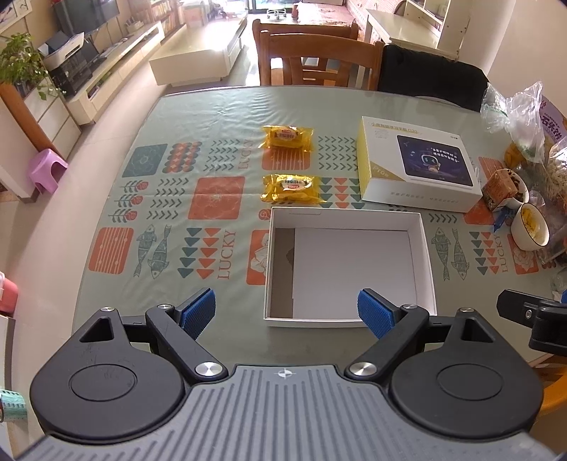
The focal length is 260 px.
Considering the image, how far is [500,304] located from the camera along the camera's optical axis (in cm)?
12.1

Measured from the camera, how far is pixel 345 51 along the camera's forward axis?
0.70 meters

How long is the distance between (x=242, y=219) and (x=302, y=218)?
0.11 m

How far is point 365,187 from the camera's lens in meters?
0.46

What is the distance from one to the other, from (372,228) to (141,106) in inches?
89.35

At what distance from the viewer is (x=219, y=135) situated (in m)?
0.58

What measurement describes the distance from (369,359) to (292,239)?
0.38 meters

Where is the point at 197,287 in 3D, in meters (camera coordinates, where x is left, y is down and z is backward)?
(0.149, 0.097, -0.415)

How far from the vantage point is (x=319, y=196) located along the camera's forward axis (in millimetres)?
499

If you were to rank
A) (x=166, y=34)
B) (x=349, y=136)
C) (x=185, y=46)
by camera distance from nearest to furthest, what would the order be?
(x=349, y=136)
(x=185, y=46)
(x=166, y=34)

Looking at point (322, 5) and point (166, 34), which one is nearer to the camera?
point (322, 5)

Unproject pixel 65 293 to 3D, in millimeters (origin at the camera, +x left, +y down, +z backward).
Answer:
(1318, 384, -1119)

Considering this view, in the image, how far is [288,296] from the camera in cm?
40.0

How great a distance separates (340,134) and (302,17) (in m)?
2.44

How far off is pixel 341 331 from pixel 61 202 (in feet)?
6.83

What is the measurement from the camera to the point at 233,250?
1.464 feet

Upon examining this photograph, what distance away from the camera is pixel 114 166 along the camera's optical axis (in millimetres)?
1556

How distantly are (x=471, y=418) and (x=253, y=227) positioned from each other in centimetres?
44.6

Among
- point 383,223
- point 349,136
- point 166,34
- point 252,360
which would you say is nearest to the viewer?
point 252,360

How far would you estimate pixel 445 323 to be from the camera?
0.279 ft

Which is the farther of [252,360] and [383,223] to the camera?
[383,223]

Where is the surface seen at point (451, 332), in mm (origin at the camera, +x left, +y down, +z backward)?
(-56, 35, -73)

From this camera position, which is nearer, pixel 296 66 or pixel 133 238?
pixel 133 238
